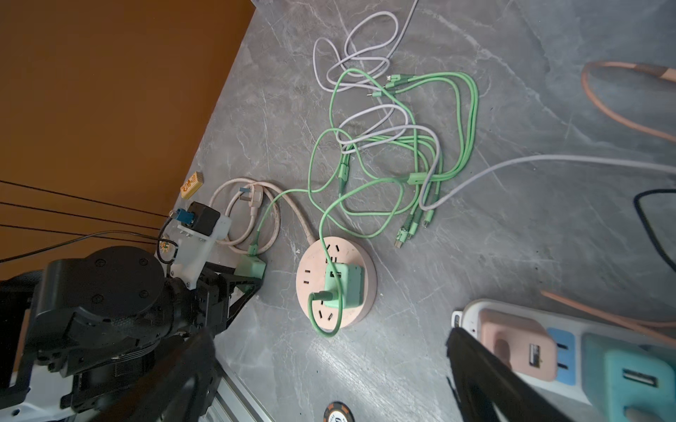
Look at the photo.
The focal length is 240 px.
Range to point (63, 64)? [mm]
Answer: Roughly 428 mm
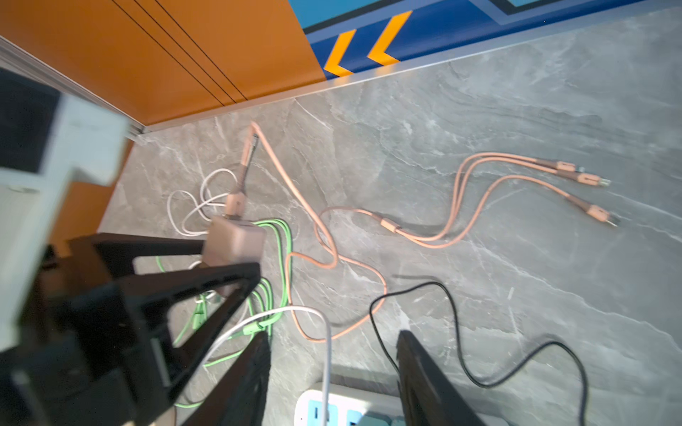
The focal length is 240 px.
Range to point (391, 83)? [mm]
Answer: Roughly 371 mm
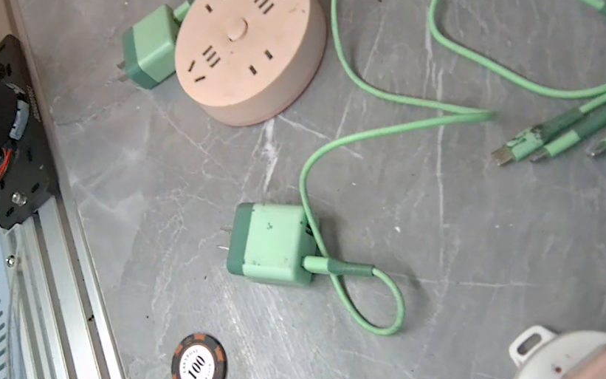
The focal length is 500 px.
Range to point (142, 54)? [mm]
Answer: Roughly 366 mm
